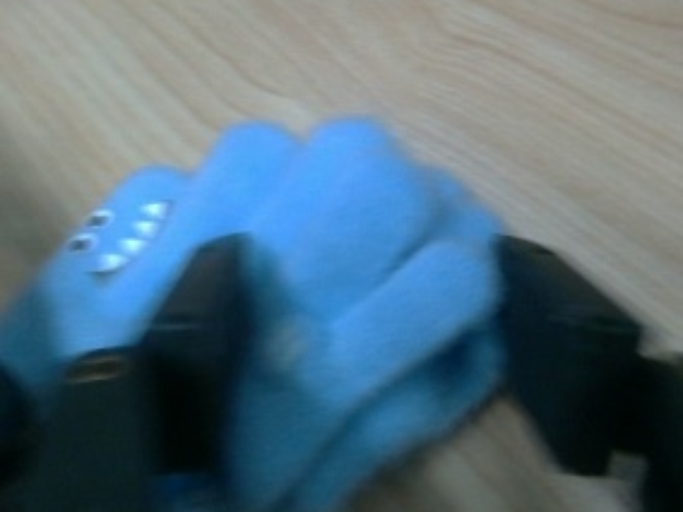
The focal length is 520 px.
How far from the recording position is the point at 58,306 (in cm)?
8.8

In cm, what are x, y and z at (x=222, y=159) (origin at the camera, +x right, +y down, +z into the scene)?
(-2.3, -1.9, 10.1)

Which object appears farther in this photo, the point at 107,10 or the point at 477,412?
the point at 107,10

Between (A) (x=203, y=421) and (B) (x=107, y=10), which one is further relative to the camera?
(B) (x=107, y=10)

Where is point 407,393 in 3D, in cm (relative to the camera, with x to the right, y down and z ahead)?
(1.0, 2.1, 8.1)

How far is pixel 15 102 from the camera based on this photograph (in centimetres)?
15.6

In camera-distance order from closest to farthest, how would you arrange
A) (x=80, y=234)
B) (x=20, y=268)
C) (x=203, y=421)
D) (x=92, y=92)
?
(x=203, y=421) → (x=80, y=234) → (x=20, y=268) → (x=92, y=92)

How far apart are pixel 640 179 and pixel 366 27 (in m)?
0.09

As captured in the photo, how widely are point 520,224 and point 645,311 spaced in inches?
1.19

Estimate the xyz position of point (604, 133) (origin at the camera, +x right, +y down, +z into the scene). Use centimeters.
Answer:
(6.3, -3.0, 12.9)

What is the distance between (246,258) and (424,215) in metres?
0.03

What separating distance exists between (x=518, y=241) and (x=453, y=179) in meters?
0.04

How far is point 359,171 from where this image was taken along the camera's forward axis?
8.6 cm

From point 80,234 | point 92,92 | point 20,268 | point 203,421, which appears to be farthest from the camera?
point 92,92

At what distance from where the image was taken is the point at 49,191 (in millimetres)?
138

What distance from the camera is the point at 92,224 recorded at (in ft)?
0.33

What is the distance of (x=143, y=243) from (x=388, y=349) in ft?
0.16

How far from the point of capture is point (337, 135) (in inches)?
3.70

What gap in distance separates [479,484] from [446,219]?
49 mm

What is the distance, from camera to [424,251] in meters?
0.08

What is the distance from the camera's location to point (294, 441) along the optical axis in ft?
0.24

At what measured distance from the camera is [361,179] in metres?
0.09

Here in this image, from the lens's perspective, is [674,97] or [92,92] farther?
[92,92]
